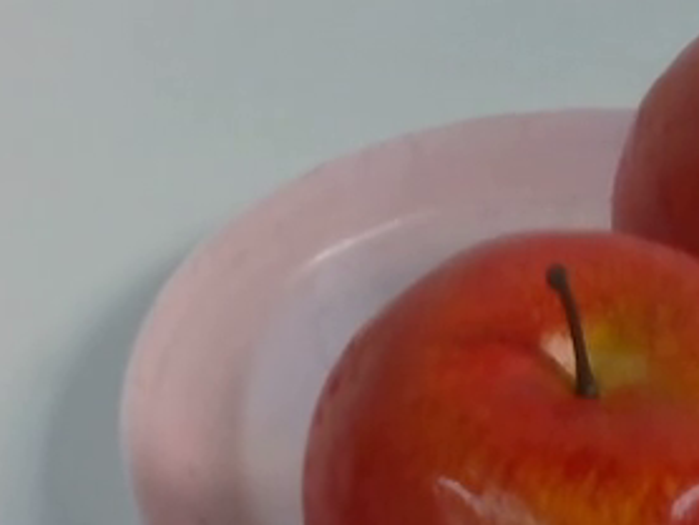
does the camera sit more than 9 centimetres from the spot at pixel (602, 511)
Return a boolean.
true

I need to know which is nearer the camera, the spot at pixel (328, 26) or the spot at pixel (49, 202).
the spot at pixel (49, 202)

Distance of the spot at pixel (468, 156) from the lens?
34.2 centimetres

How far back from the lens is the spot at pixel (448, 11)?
42.9 centimetres

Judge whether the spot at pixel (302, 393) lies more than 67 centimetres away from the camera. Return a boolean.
false

